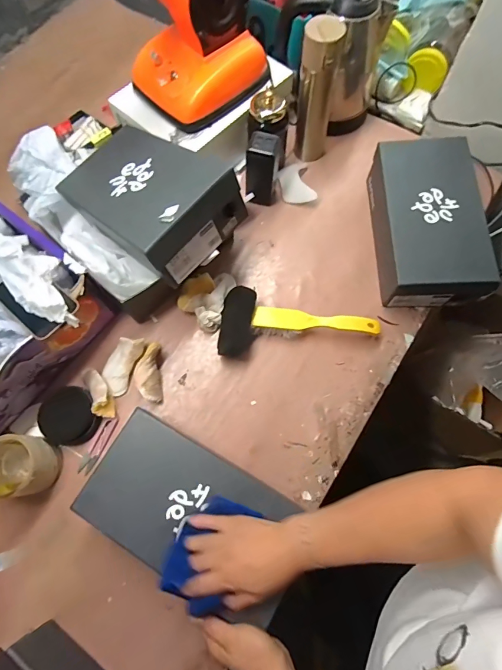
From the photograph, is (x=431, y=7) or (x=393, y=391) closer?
(x=431, y=7)

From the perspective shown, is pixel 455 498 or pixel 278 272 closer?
pixel 455 498

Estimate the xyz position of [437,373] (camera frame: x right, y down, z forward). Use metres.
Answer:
(0.535, 0.112, 1.035)

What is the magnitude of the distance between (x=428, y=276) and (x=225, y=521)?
47.7 cm

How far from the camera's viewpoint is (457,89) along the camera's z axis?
689 millimetres

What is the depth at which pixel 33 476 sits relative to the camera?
516mm

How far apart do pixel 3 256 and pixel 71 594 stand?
19.92 inches

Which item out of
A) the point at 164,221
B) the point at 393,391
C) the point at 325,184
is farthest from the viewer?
the point at 393,391

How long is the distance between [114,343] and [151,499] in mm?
290

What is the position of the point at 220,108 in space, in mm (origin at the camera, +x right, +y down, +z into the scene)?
(-56, -419, 673)

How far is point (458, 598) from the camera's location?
1.154ft

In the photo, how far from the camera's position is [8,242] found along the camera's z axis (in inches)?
20.04

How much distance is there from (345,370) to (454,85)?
0.578 meters

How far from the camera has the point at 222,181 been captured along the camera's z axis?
1.719ft

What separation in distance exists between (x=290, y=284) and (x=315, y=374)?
0.596 ft

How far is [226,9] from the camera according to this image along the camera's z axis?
1.955 ft

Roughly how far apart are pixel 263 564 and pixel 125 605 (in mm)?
283

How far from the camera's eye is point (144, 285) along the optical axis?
64.3 cm

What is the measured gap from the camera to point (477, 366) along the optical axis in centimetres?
95.7

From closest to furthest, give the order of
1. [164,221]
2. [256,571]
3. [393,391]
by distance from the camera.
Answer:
[256,571] → [164,221] → [393,391]

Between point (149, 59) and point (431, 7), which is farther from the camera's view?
point (431, 7)

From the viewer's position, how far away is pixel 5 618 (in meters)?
0.523

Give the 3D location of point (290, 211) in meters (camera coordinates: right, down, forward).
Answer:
(0.081, -0.251, 0.738)
